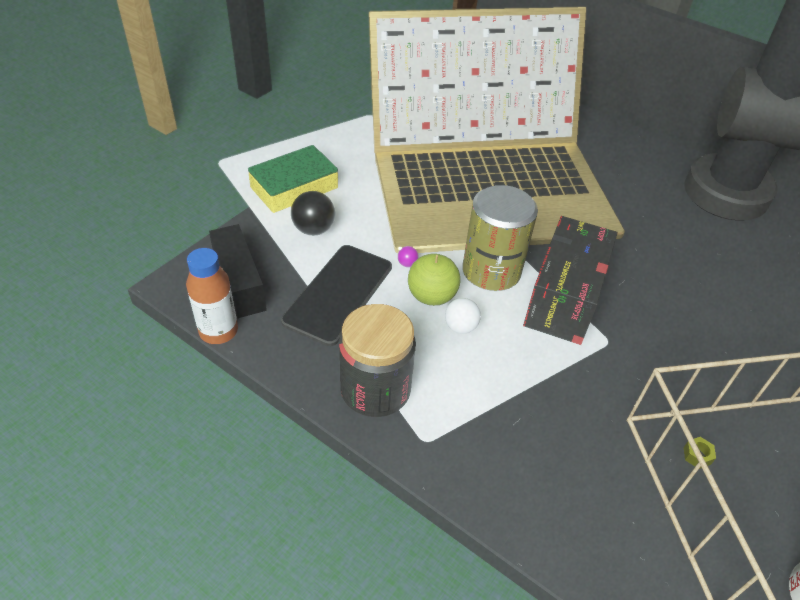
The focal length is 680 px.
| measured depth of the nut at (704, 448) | 27.1 inches |
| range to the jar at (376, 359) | 24.7 inches |
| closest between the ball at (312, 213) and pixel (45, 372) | the ball at (312, 213) |
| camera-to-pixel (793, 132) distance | 33.4 inches |
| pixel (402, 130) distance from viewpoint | 38.7 inches |
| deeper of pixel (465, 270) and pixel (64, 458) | pixel (64, 458) |
